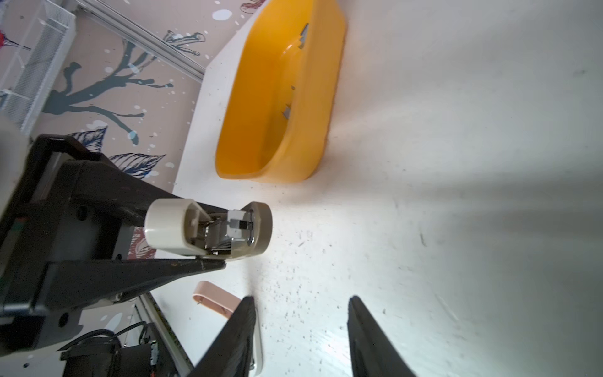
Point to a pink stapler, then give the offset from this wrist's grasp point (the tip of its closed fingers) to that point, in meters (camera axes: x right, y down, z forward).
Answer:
[215, 298], offset (-0.092, 0.066, 0.138)

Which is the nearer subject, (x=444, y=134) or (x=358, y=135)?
(x=444, y=134)

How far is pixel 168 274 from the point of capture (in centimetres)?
11.7

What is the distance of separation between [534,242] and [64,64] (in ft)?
3.139

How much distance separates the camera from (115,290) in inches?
4.12

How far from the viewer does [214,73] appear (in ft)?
2.159

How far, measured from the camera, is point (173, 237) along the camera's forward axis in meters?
0.092

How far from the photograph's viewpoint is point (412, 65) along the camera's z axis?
0.191m

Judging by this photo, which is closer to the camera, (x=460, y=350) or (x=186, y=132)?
(x=460, y=350)

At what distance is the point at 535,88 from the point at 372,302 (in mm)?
170

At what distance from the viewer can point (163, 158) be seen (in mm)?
726

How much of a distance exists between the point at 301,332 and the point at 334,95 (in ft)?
0.785

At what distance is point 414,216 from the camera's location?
160mm

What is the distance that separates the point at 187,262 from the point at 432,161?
0.179m

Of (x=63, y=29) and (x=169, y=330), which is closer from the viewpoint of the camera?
(x=169, y=330)

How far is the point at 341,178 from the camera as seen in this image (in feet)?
0.708

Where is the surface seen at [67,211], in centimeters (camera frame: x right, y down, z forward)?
(-12.0, 1.3, 10.8)

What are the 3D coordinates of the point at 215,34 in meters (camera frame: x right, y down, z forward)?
(-0.260, -0.433, 0.649)
